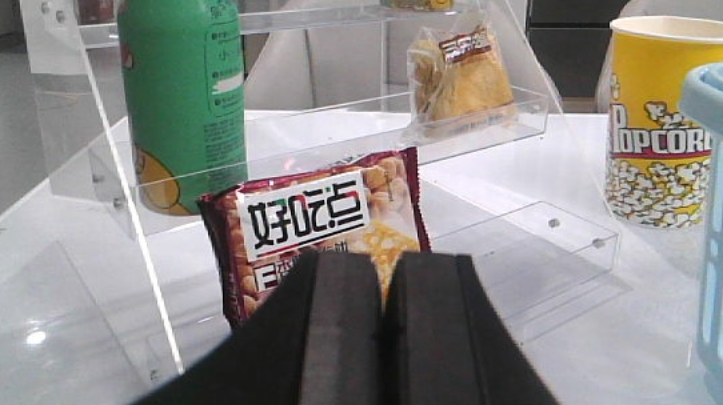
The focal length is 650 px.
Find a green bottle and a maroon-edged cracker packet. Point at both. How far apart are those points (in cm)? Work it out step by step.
Green bottle: at (179, 45), depth ≈ 34.6 cm
Maroon-edged cracker packet: at (318, 228), depth ≈ 36.8 cm
Offset in the image plane ≈ 12.2 cm
Depth offset = 36.8 - 34.6 = 2.2 cm
Distance = √(offset in the image plane² + depth offset²) = √(12.2² + 2.2²) = 12.4 cm
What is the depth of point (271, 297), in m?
0.097
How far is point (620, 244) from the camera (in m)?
0.567
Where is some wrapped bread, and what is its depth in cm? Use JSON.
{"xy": [463, 80], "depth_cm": 49.0}
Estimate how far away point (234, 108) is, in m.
0.377
